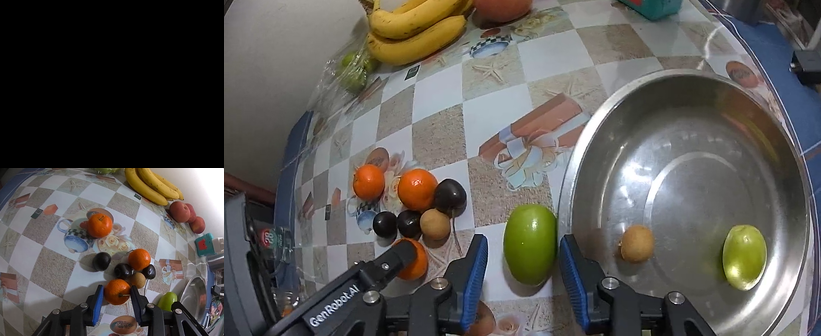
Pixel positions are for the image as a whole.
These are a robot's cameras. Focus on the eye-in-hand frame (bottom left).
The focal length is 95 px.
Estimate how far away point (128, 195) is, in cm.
19.3
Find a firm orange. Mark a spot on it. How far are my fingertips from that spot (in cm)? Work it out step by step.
Where the fingertips would meet: pixel (115, 287), depth ≈ 13.1 cm
Firm orange: pixel (117, 293), depth ≈ 11.3 cm
Forward = object depth - fingertip depth = 11.3 - 13.1 = -1.8 cm
Right of the fingertips ≈ 0.2 cm
Down from the fingertips ≈ 0.4 cm
Total distance = sqrt(forward^2 + right^2 + down^2) = sqrt((-1.8)^2 + 0.2^2 + 0.4^2) = 1.9 cm
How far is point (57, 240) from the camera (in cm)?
13.1
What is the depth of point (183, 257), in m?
0.22
